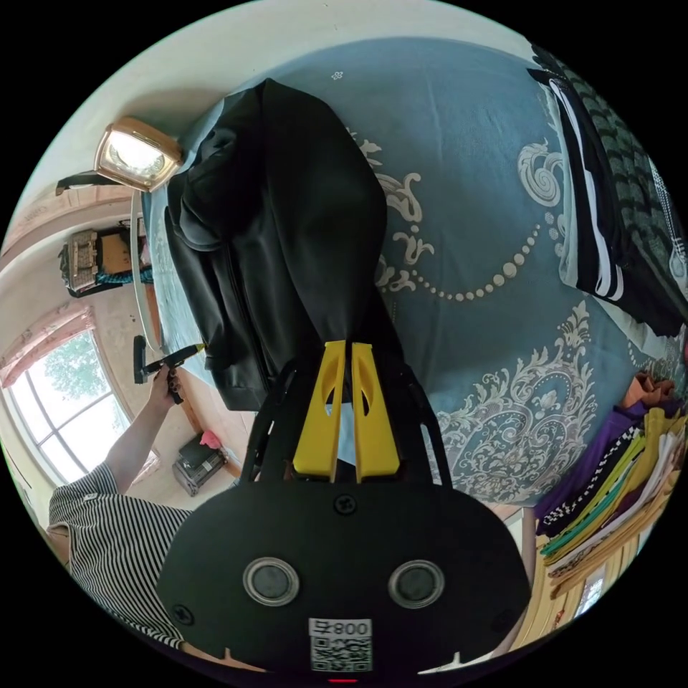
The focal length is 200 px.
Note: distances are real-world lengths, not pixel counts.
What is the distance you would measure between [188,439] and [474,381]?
13.441ft

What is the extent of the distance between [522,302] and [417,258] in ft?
0.456

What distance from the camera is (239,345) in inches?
16.23

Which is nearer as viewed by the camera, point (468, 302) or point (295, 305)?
point (468, 302)

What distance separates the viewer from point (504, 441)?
0.243 meters

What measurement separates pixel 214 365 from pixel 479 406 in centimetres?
55.7

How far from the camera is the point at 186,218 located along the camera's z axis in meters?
0.212

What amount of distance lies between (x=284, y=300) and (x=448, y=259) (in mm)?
233

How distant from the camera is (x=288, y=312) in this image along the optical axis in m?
0.297

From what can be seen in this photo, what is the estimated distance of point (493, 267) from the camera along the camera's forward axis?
181 millimetres

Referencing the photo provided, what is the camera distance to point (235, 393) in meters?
0.489

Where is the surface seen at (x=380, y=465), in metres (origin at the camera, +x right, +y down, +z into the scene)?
(0.011, 0.039, 0.060)

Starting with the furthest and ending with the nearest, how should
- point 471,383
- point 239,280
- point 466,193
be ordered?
point 239,280, point 471,383, point 466,193

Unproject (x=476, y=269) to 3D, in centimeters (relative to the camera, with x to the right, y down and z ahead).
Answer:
(14.9, -9.2, 19.1)

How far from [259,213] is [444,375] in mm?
368

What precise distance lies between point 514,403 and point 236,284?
20.09 inches

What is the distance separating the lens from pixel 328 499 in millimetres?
45

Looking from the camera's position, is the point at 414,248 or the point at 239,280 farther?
the point at 239,280

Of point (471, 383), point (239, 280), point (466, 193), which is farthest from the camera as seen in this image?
point (239, 280)

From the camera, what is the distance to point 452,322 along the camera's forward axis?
22.7 cm

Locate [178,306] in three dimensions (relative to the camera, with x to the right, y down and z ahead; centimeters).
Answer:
(-60.6, -15.6, 56.7)

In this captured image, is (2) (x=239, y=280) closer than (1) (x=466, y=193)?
No

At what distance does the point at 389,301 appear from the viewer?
0.254 m
